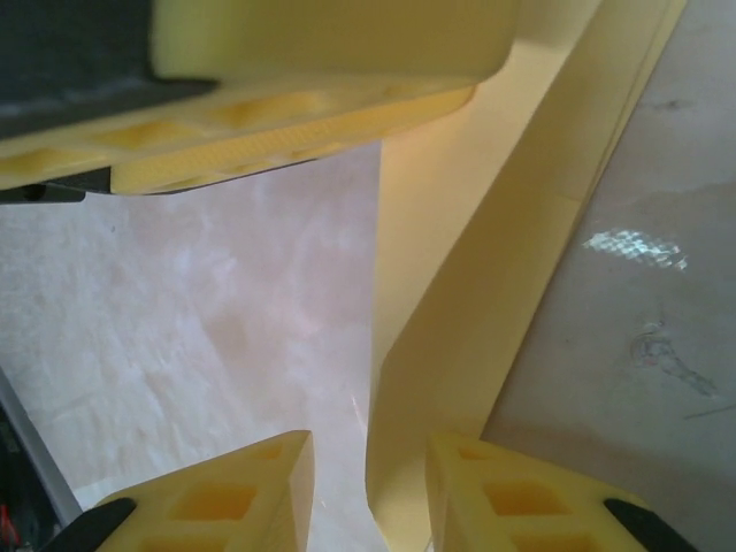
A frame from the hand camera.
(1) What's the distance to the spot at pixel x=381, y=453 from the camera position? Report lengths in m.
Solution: 0.114 m.
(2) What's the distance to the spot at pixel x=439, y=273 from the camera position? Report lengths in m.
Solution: 0.103 m.
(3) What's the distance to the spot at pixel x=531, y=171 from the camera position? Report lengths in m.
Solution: 0.089 m.
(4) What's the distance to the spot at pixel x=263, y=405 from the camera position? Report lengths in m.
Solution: 0.148 m.
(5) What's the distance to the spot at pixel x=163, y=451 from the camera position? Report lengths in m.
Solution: 0.194 m.
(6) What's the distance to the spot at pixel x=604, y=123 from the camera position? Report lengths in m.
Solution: 0.080 m.
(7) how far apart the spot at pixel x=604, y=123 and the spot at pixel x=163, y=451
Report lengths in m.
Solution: 0.201 m.
